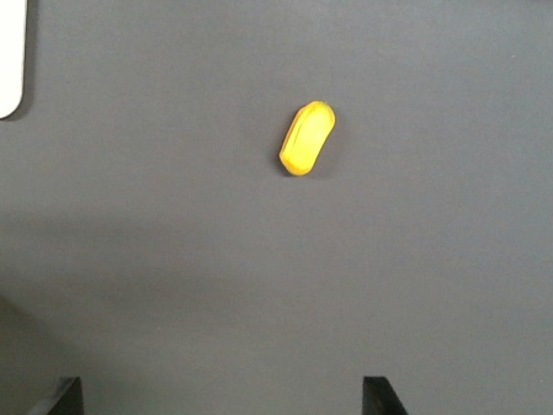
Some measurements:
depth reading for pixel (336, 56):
53cm
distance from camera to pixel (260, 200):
56cm
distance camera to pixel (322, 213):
57cm
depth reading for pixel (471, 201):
58cm
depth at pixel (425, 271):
60cm
